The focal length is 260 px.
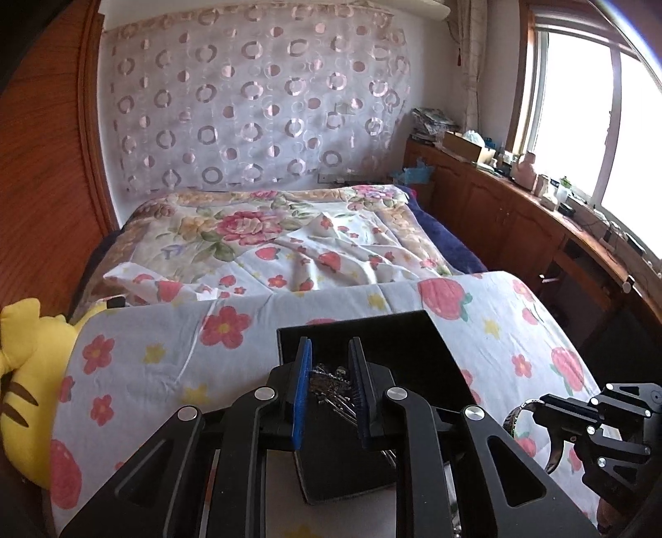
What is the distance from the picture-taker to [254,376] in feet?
0.695

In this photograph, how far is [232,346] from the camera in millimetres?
234

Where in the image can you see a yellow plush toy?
[29, 373]

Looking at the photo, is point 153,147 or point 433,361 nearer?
point 433,361

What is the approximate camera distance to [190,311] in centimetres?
26.1

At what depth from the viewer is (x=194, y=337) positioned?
0.235 meters

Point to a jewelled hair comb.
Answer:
(329, 379)

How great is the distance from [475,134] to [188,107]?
198.1cm

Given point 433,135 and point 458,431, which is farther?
point 433,135

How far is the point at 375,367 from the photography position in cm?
9.5

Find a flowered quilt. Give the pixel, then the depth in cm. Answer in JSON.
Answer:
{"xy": [269, 236], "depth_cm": 89.0}

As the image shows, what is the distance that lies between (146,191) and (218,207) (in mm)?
1117

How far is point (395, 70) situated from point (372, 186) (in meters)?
1.152

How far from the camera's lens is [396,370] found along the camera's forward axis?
0.219 meters

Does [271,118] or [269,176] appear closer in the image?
[271,118]

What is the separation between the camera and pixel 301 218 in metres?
1.003

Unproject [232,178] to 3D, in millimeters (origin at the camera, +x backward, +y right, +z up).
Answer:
(-1731, -747, 788)

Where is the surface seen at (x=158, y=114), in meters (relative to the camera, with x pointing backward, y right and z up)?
(-1.193, -1.219, 1.184)

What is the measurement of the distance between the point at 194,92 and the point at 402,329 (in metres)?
1.944

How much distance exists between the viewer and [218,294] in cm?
62.5
